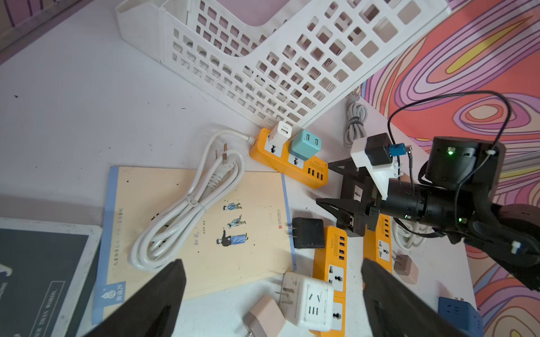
The real-world width of the teal charger is close to 4.8 cm.
The estimated depth of the orange power strip @ (x=330, y=256) from the camera is 32.7 cm.
The real-world distance between the orange power strip @ (x=330, y=256) and the teal charger @ (x=304, y=146) is approximately 18.4 cm.
